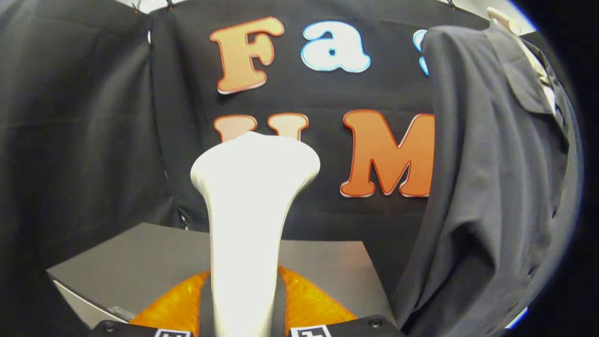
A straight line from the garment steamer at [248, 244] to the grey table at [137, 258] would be 37.1 cm long.
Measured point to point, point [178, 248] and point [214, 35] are 88.7 cm apart.
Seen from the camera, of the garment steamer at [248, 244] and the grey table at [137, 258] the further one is the grey table.
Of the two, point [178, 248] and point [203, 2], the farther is point [203, 2].
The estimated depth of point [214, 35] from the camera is 75.4 cm.
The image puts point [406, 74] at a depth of 72.4 cm.
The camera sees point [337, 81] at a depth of 75.6 cm.
